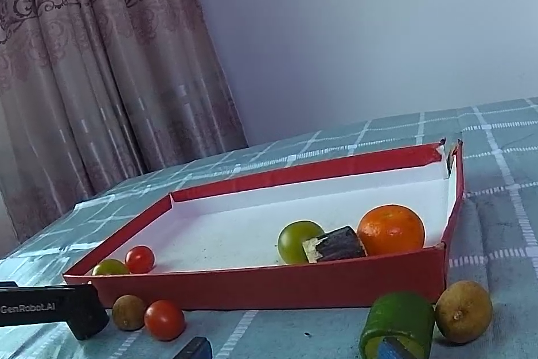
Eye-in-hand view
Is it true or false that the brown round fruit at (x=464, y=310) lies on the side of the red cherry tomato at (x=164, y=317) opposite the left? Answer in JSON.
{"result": "true"}

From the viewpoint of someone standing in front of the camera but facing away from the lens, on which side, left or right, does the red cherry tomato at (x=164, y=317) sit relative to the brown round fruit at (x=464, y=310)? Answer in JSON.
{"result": "left"}

